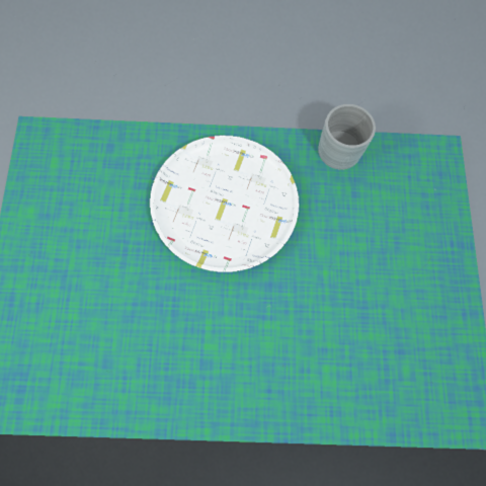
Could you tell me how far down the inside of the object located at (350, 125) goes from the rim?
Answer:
4.5 cm
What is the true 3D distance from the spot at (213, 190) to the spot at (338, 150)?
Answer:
13.4 cm
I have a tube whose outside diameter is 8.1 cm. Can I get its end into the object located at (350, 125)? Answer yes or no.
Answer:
no
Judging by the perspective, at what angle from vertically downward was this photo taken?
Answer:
20°
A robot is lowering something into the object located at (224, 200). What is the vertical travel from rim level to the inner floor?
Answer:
1.0 cm
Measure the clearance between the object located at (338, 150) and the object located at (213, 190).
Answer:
4.3 cm
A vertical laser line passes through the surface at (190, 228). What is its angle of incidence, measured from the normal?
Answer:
0°
